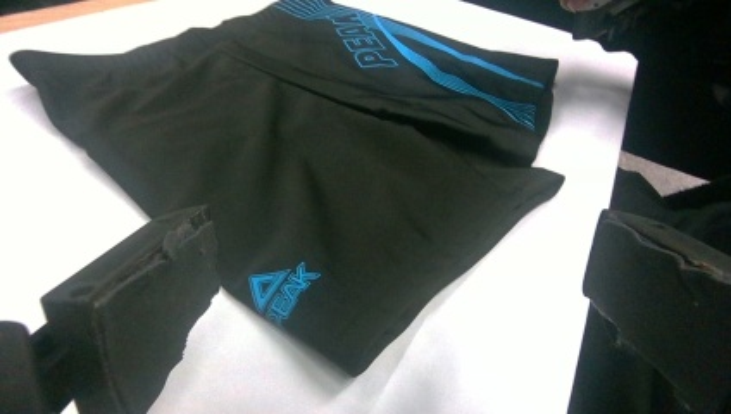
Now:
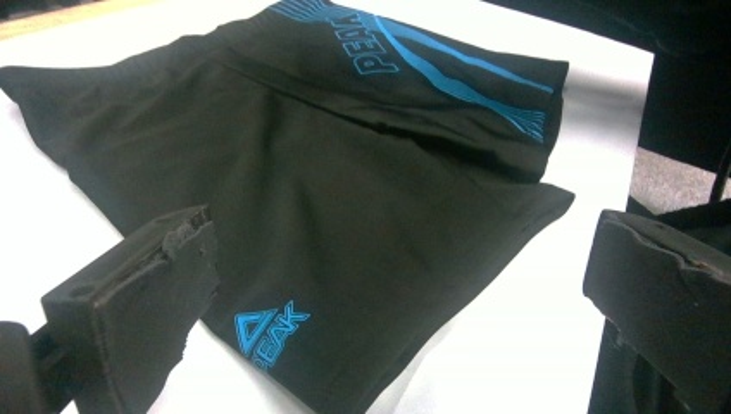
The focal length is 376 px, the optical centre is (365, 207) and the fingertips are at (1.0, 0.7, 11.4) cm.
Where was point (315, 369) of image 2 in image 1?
[326, 320]
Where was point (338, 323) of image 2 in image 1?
[346, 282]
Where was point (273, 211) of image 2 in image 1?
[281, 186]
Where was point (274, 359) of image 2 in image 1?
[288, 312]
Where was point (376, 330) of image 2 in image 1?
[382, 289]
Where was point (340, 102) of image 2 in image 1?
[343, 91]
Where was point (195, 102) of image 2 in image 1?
[205, 89]
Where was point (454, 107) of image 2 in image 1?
[451, 98]
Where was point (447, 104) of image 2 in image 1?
[444, 95]
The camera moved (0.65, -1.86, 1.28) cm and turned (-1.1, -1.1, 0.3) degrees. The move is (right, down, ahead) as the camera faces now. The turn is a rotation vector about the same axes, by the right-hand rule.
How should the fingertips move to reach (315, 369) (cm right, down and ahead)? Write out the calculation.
Match in image 1: (326, 320)
Lens distortion: small
Without the rotation = (326, 320) rotated by (1.1, 1.1, -0.3) degrees = (334, 312)
Shift in y = 312 - 369 = -57 px
Pixels from centre = 312 - 207 = 105 px
Depth = (focal length * move down - pixels from centre * move ahead) / shift = (376 * (-1.86) - 105 * 1.28) / (-57) = (-699.36 - 134.4) / (-57) = -833.76 / (-57) = 14.6 cm
Right of the camera = (x - centre x) * depth / focal length = (315 - 365) * 14.6 / 376 = -1.9 cm
Down from the camera = (y - centre y) * depth / focal length = (369 - 207) * 14.6 / 376 = 6.3 cm
From the fingertips = (right, down, depth) - fingertips = (-1.9, 6.3, 14.6) - (1.0, 0.7, 11.4) = (-2.9, 5.6, 3.2) cm
Between the fingers? no
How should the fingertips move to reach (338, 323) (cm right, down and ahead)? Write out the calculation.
Match in image 1: (346, 282)
Lens distortion: small
Without the rotation = (346, 282) rotated by (1.1, 1.1, -0.3) degrees = (354, 275)
Shift in y = 275 - 323 = -48 px
Pixels from centre = 275 - 207 = 68 px
Depth = (focal length * move down - pixels from centre * move ahead) / shift = (376 * (-1.86) - 68 * 1.28) / (-48) = (-699.36 - 87.04) / (-48) = -786.4 / (-48) = 16.4 cm
Right of the camera = (x - centre x) * depth / focal length = (338 - 365) * 16.4 / 376 = -1.2 cm
Down from the camera = (y - centre y) * depth / focal length = (323 - 207) * 16.4 / 376 = 5.1 cm
From the fingertips = (right, down, depth) - fingertips = (-1.2, 5.1, 16.4) - (1.0, 0.7, 11.4) = (-2.2, 4.4, 5.0) cm
Between the fingers? no
